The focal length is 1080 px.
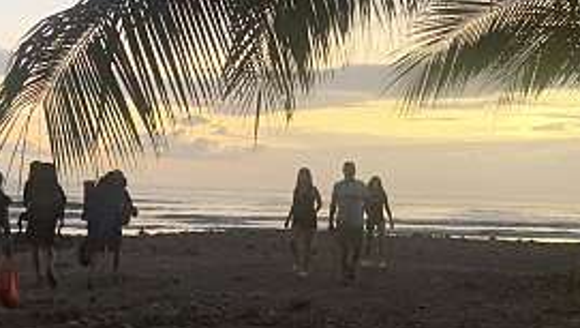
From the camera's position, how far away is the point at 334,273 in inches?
616

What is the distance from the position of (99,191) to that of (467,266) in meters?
9.33

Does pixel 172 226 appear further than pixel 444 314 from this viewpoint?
Yes

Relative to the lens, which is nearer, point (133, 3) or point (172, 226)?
point (133, 3)

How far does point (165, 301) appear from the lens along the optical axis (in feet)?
33.5

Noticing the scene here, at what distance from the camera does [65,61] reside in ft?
17.6

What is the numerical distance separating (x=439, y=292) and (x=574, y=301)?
213 centimetres

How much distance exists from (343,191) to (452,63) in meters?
2.98

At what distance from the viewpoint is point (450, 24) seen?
1063cm

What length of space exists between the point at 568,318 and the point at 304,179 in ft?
17.4

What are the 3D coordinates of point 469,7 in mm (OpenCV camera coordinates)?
(1707, -1491, 10387)

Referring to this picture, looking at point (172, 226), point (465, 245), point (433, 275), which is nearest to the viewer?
point (433, 275)

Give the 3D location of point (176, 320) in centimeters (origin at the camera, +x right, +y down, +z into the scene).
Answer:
(-89, 123, 844)

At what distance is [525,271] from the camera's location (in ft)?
59.6

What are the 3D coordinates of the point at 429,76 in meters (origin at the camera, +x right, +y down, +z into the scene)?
(1.43, -0.91, 11.20)

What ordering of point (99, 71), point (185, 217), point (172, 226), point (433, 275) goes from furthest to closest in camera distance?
point (185, 217) > point (172, 226) > point (433, 275) > point (99, 71)

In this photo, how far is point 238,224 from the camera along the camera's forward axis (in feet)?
152

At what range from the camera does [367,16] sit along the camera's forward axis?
5.87 metres

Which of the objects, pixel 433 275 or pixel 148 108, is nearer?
pixel 148 108

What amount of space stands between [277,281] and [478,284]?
8.62 feet

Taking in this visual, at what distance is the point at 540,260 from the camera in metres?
22.4

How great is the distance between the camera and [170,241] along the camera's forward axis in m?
25.6

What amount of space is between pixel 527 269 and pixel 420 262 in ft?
7.05
